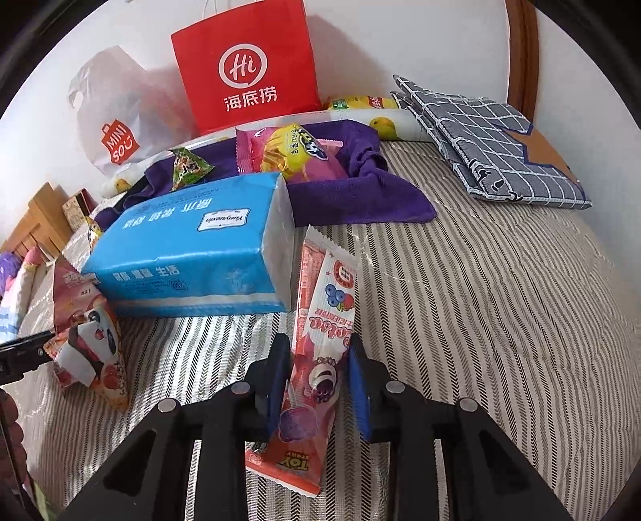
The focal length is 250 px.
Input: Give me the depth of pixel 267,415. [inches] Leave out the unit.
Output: 2.7
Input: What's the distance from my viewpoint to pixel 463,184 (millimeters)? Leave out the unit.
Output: 228
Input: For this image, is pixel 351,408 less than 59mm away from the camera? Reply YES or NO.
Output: NO
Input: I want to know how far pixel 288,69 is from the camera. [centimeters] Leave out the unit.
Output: 28.0
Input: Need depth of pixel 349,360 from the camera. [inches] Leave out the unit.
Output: 4.1
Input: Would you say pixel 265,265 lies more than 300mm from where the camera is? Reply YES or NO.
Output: NO
